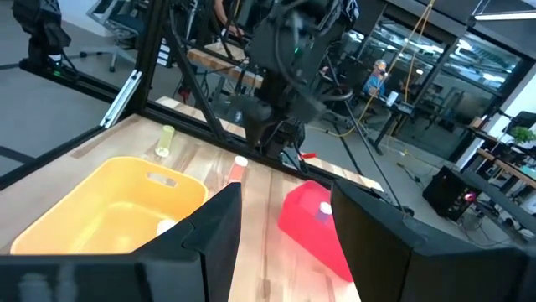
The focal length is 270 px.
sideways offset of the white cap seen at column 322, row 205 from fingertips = right: 10 cm
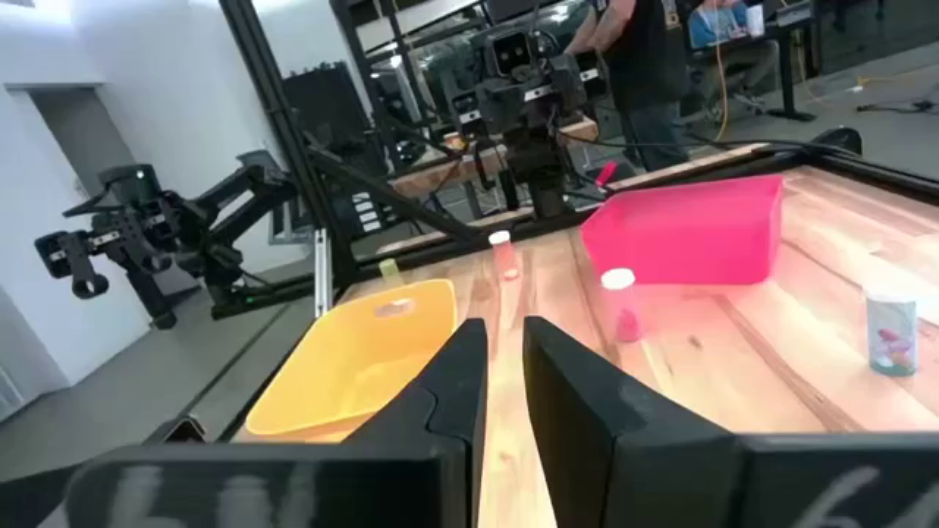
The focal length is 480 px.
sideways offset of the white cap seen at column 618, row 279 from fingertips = right: 12 cm
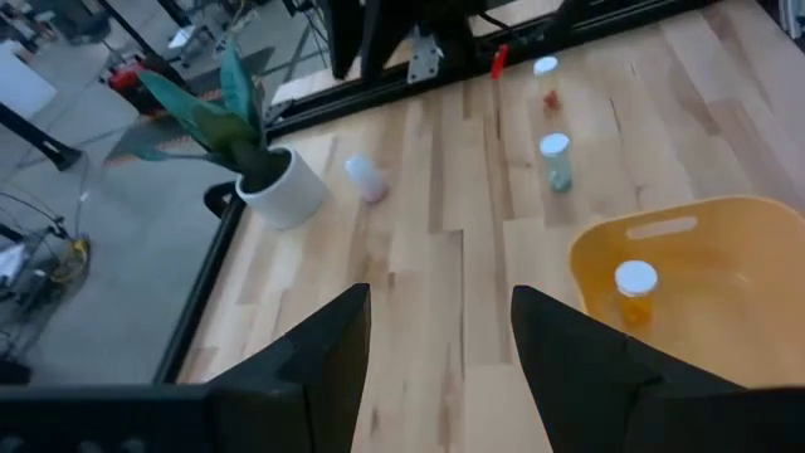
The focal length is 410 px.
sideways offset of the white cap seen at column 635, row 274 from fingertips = right: 15 cm
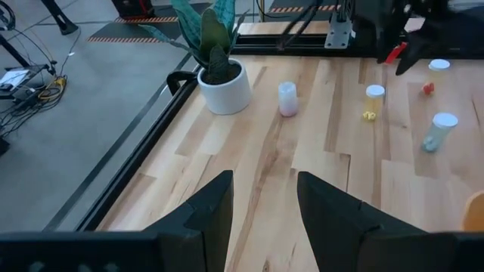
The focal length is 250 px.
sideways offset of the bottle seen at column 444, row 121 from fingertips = right: 26 cm
